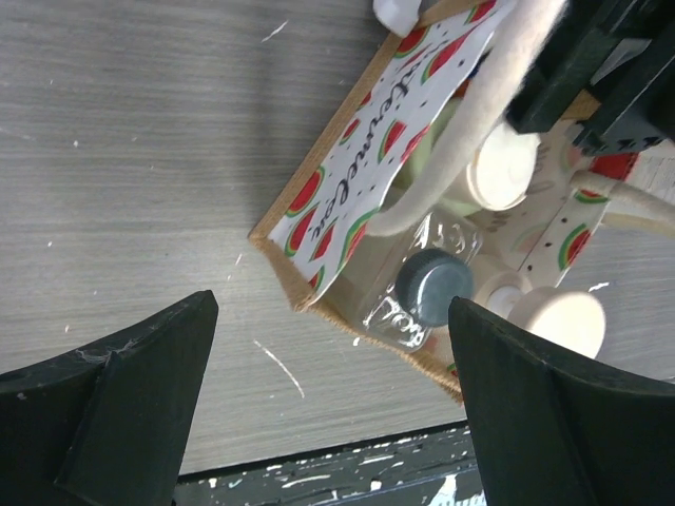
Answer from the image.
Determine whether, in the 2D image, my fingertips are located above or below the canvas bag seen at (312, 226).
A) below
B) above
A
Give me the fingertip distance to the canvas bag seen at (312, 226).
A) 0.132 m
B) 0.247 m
A
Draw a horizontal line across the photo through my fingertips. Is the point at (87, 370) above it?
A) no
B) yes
A
